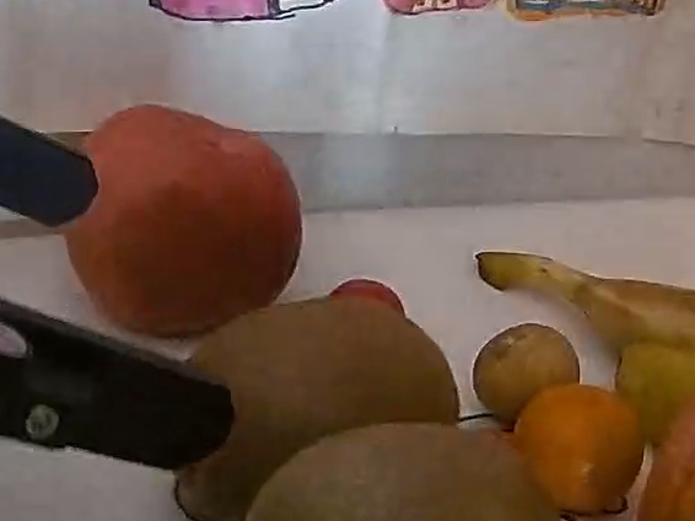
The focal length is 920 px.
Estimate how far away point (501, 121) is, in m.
0.353
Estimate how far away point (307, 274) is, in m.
0.305
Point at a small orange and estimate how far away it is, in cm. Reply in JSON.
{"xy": [576, 434], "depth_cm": 21.9}
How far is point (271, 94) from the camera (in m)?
0.306
